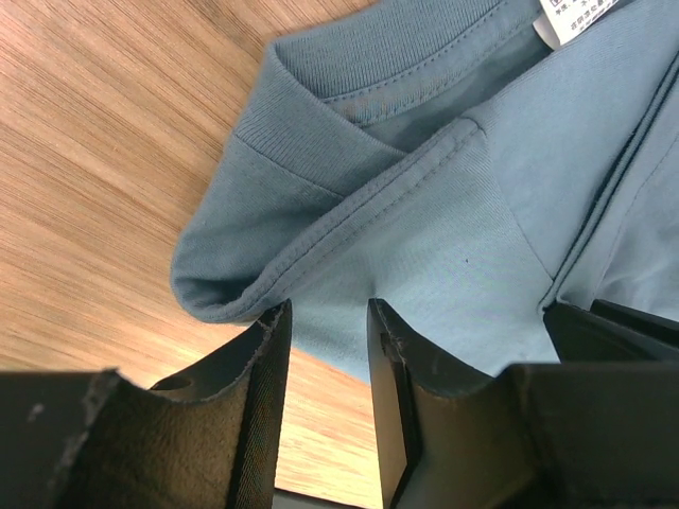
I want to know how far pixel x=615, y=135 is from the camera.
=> 0.148m
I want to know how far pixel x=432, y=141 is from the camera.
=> 0.122m
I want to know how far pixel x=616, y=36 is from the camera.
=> 0.126m
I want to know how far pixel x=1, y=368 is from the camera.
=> 0.133m
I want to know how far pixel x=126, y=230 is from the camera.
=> 0.121m
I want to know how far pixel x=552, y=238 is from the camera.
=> 0.165m
